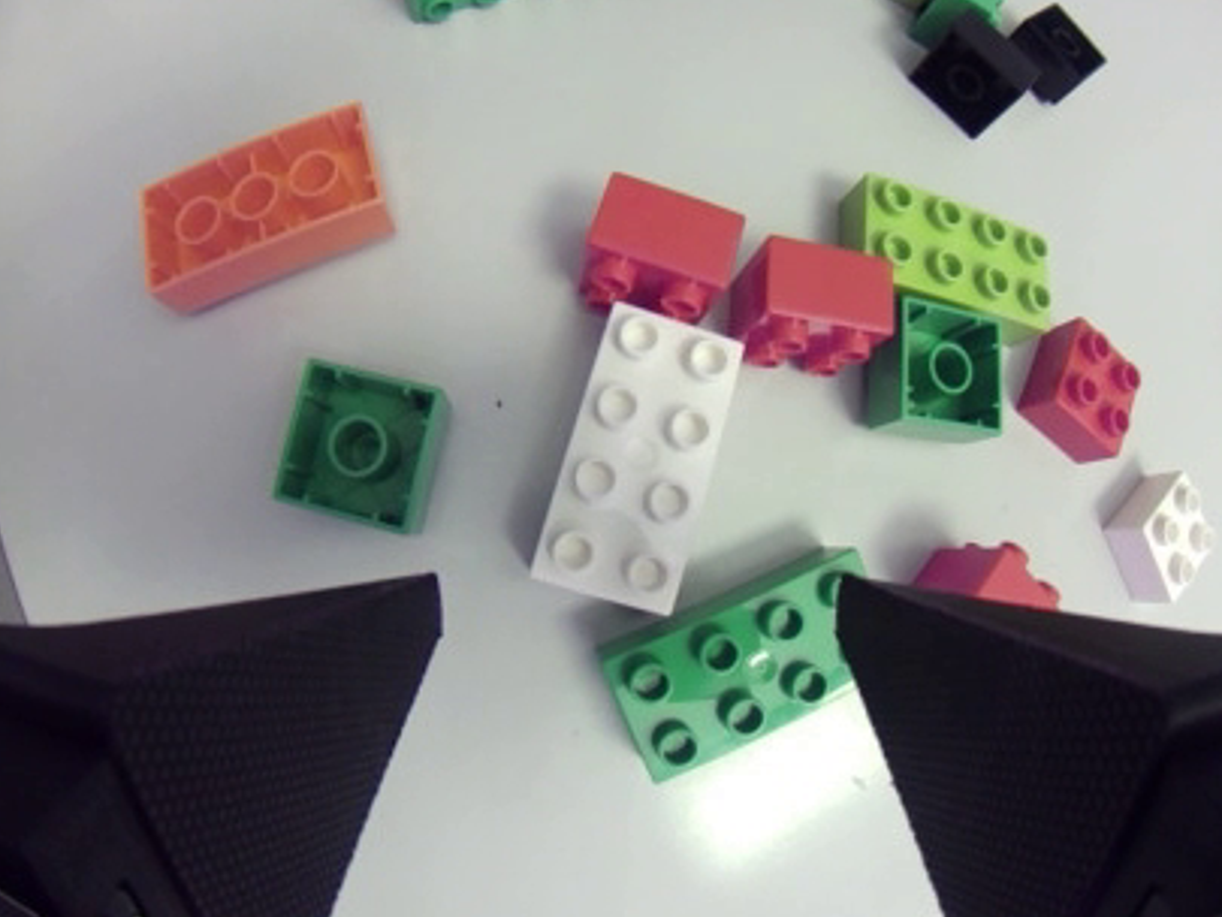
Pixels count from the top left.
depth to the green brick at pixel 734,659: 13.9 cm.
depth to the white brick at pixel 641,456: 14.6 cm.
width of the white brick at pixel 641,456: 3.0 cm.
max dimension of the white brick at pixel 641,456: 6.3 cm.
